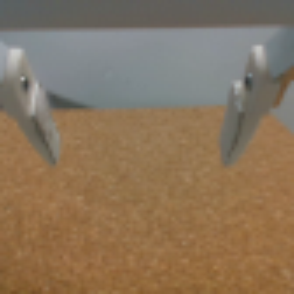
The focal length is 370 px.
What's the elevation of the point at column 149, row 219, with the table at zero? 0 millimetres
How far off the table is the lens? 234 millimetres
